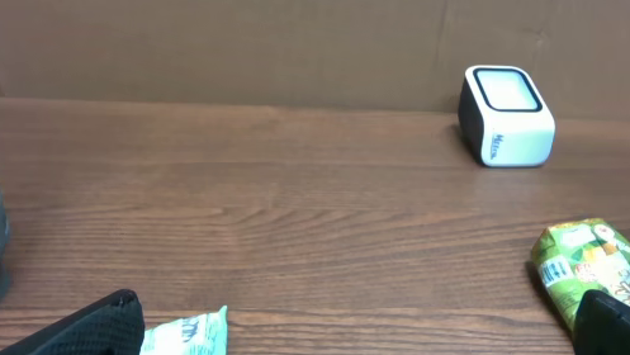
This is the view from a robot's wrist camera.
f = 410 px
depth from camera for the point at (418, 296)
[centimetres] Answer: That's 31.2 cm.
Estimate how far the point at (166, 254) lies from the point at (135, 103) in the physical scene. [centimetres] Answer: Just about 34.2 cm.
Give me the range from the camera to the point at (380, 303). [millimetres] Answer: I'd estimate 307 mm.
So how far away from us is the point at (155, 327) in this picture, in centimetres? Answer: That's 26.5 cm.
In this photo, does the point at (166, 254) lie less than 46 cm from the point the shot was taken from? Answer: yes
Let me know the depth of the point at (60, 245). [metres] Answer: Around 0.359 m.
